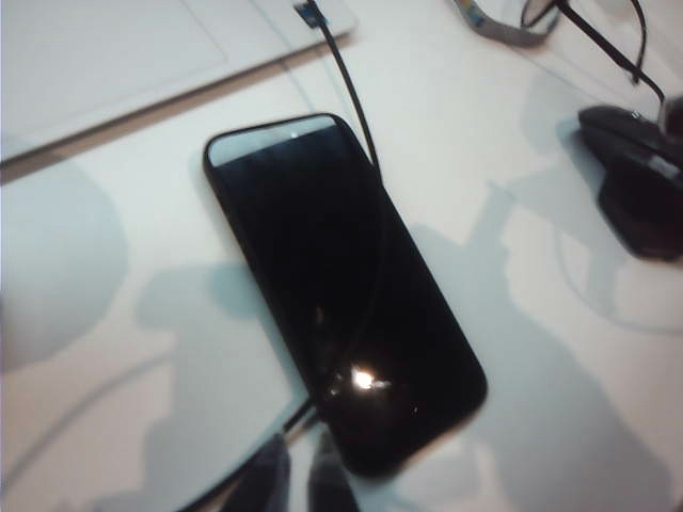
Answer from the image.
1. Is a rightward sweep from the image centre the one that risks meeting the dark mouse?
yes
2. If a tool sweeps the dark mouse leftward in the camera image, does the dark mouse get closer to the phone?
yes
3. A scanner reads this picture one horizontal line at a time, beginning with the top line. Which of the phone or the dark mouse does it reach first?
the dark mouse
4. If the two objects were actually the same size, which would look smaller in the image, the phone or the dark mouse?
the dark mouse
